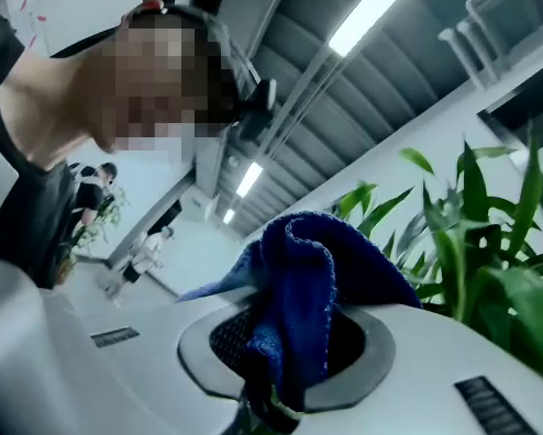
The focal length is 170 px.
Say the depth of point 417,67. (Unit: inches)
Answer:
32.4 in
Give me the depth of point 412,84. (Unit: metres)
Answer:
0.967 m
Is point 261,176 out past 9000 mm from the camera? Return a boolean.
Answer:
false
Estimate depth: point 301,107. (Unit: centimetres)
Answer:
182.2 cm
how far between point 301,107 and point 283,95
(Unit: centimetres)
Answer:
31.1 cm
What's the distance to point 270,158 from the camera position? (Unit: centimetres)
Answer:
288.3 cm
